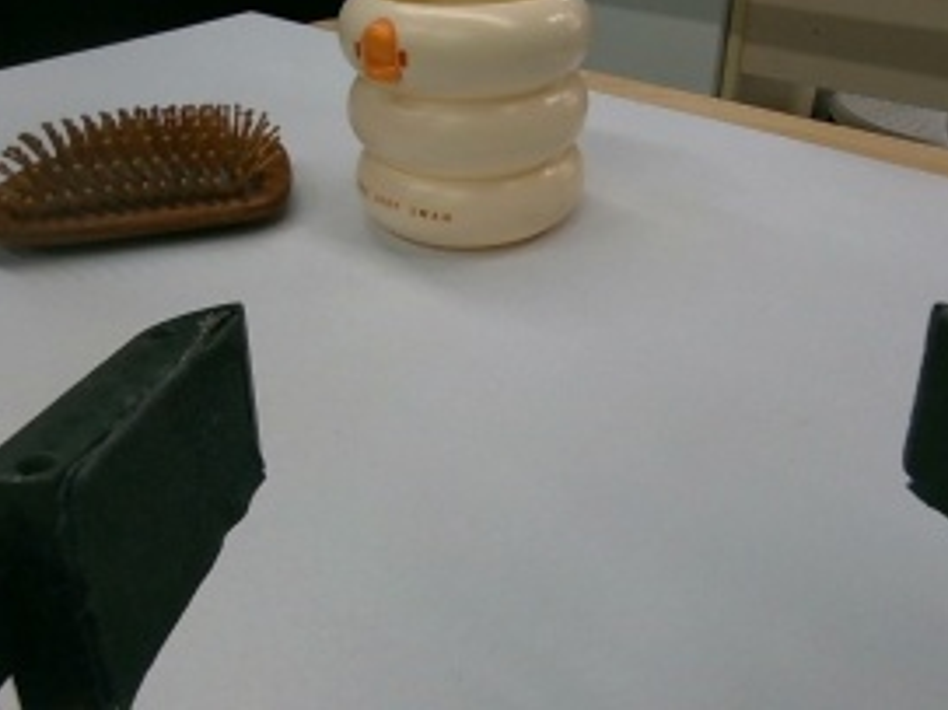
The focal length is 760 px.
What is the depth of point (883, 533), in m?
0.20
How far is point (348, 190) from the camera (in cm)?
37.6
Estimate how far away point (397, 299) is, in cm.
29.6
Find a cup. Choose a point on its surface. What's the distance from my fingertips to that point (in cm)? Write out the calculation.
Where the fingertips would meet: at (572, 333), depth ~ 11.2 cm
Cup: at (467, 106), depth ~ 28.9 cm
Ahead = object depth - fingertip depth = 28.9 - 11.2 = 17.7 cm
Right of the fingertips ~ -2.6 cm
Down from the fingertips ~ -7.6 cm
Total distance = sqrt(ahead**2 + right**2 + down**2) = sqrt(17.7**2 + (-2.6)**2 + (-7.6)**2) = 19.4 cm
